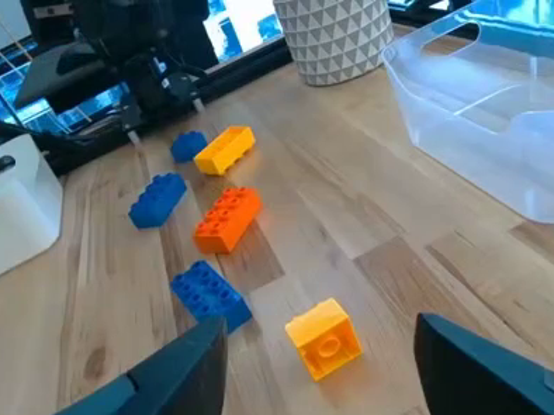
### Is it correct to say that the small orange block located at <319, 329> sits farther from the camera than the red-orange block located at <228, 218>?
no

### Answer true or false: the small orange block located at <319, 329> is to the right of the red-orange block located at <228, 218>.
true

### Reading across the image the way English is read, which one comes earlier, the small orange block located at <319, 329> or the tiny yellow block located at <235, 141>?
the tiny yellow block

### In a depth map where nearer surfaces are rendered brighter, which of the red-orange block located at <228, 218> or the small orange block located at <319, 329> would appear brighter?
the small orange block

